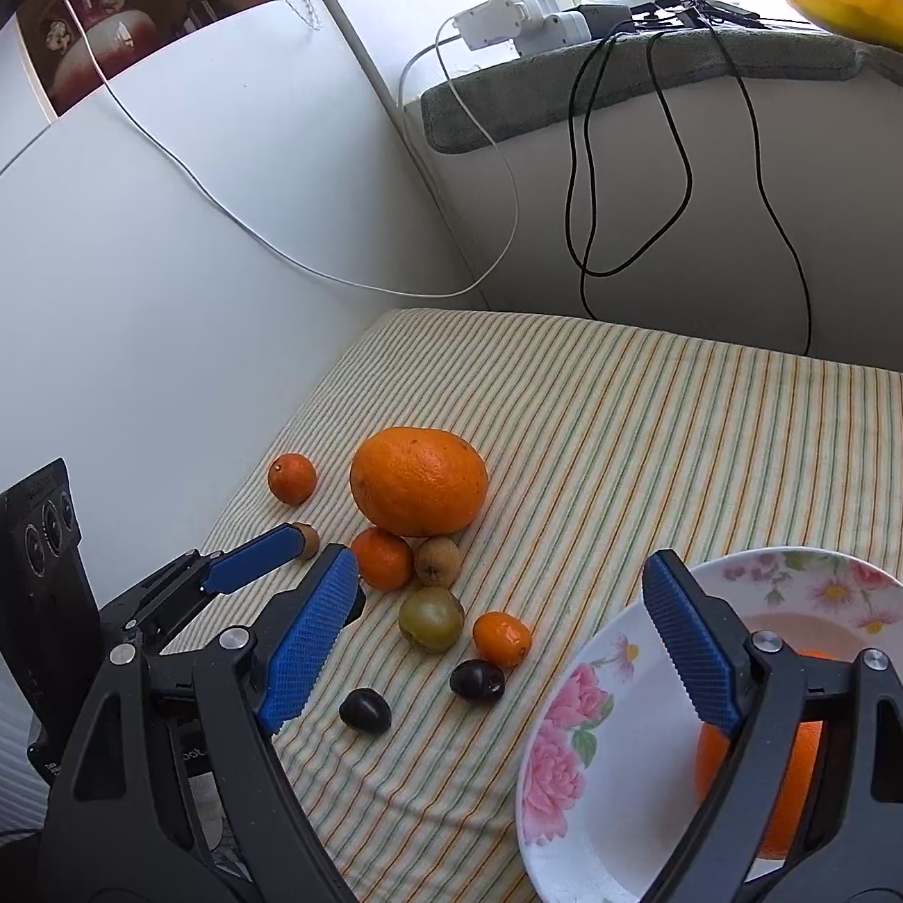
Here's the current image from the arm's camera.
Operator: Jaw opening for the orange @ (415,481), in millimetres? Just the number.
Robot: 70
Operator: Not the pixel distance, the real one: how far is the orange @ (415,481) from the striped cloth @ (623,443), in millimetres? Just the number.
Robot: 115
